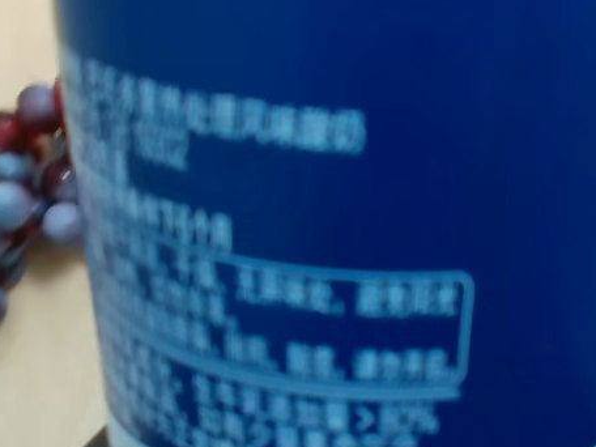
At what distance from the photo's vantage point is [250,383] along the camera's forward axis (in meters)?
0.064

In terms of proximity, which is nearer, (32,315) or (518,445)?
(518,445)

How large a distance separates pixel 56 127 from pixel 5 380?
0.112 metres

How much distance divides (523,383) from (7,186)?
274 millimetres

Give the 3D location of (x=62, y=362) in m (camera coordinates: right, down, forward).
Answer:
(-0.102, 0.061, 0.353)

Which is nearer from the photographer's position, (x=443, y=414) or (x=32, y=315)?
(x=443, y=414)

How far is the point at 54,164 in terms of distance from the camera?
13.08 inches

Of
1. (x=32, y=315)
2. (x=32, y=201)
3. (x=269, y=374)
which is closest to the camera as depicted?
(x=269, y=374)

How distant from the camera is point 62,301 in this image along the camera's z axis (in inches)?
14.13

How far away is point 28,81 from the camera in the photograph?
38.2cm

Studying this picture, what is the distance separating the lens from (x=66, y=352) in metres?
0.354

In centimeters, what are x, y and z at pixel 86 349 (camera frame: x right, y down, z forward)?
(-9.2, 5.5, 35.4)

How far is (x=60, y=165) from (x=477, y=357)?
0.956 feet

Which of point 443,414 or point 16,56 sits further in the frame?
point 16,56

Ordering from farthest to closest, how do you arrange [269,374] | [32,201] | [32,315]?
1. [32,315]
2. [32,201]
3. [269,374]

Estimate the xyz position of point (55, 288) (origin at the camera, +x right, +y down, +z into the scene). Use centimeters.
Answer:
(-10.7, 2.9, 36.0)

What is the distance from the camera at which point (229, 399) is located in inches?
2.57

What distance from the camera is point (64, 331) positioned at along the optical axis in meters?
0.356

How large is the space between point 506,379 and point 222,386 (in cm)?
2.3

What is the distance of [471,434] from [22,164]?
0.292 m

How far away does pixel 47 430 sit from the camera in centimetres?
34.8

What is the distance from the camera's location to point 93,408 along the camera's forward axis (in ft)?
1.144

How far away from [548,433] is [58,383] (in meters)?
0.313
